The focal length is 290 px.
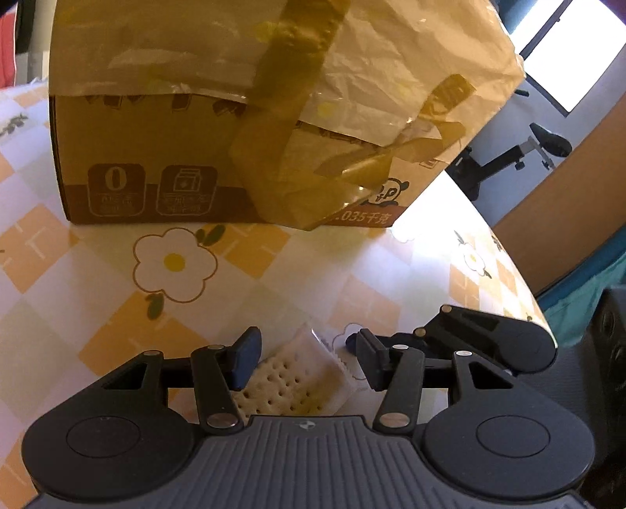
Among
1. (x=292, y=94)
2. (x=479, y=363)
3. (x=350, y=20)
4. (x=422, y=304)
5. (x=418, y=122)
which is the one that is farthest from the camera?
(x=422, y=304)

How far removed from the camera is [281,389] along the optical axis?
0.507ft

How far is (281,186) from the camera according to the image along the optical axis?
158mm

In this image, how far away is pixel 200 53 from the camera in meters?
0.103

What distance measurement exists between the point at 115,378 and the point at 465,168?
1.535 meters

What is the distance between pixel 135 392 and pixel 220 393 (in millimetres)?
24

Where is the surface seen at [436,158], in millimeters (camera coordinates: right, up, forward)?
(115, 96, 233)

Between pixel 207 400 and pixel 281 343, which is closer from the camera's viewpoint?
pixel 207 400

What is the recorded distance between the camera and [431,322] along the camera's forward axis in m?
0.185

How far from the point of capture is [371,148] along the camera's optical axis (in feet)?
0.616

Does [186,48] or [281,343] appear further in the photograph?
[281,343]

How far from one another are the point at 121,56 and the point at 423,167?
0.244m

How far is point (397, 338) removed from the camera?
0.588 feet

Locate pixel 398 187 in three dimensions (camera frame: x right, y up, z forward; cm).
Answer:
(8.3, 7.1, 25.6)

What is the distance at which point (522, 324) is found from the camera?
154 mm

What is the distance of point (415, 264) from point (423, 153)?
4.94 inches

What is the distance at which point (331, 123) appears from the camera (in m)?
0.161

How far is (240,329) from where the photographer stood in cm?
17.5

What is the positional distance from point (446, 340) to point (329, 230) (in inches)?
5.79

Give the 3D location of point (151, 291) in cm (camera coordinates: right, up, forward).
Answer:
(-9.6, -1.6, 16.0)

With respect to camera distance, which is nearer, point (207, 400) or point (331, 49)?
point (207, 400)

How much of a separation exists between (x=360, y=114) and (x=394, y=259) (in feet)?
0.540

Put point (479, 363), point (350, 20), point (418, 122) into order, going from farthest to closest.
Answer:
point (418, 122)
point (350, 20)
point (479, 363)
